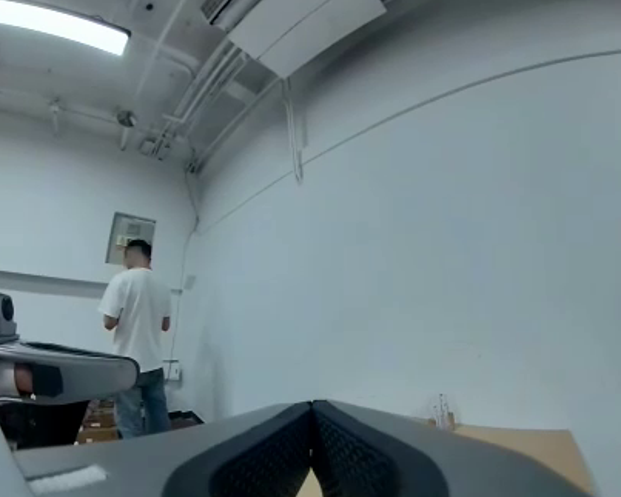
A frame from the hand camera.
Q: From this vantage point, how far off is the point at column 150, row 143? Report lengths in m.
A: 2.167 m
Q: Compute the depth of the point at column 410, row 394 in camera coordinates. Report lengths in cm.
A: 70.0 cm
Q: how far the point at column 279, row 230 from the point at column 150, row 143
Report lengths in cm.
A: 195.9 cm
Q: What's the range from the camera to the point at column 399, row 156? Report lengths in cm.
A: 98.8 cm
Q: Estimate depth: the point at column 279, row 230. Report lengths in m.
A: 1.438 m
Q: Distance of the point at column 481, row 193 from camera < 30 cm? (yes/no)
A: no
